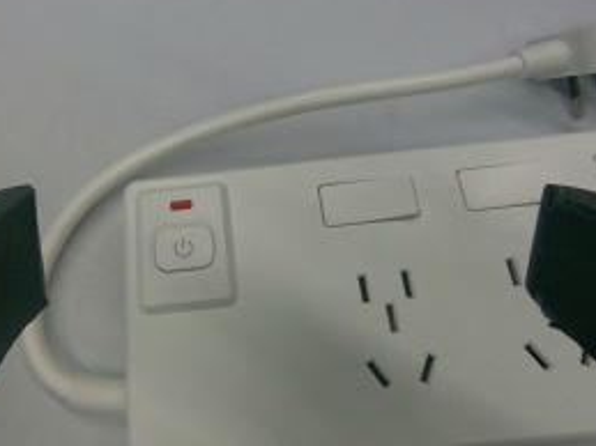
Question: Compared to 1.2 centimeters, is the square power button at column 185, row 251 wider? Yes or no?
Answer: yes

